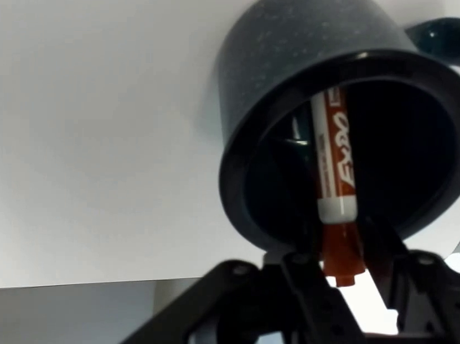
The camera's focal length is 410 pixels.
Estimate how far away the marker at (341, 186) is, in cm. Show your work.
Real size: about 1.5 cm
Opposite edges: (318, 189), (355, 185)
Apparent size = sqrt((355 - 318)^2 + (189 - 185)^2) = 37 px
Depth = focal length * real size / apparent size = 410 * 1.5 / 37 = 16.6 cm
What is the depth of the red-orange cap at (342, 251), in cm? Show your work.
Real size: about 2.6 cm
Opposite edges: (340, 224), (345, 286)
Apparent size = sqrt((345 - 340)^2 + (286 - 224)^2) = 62 px
Depth = focal length * real size / apparent size = 410 * 2.6 / 62 = 17.2 cm
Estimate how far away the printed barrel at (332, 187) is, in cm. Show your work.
Real size: about 1.5 cm
Opposite edges: (318, 189), (355, 185)
Apparent size = sqrt((355 - 318)^2 + (189 - 185)^2) = 37 px
Depth = focal length * real size / apparent size = 410 * 1.5 / 37 = 16.6 cm
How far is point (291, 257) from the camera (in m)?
0.127
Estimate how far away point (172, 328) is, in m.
0.095
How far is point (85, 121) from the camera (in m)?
0.216
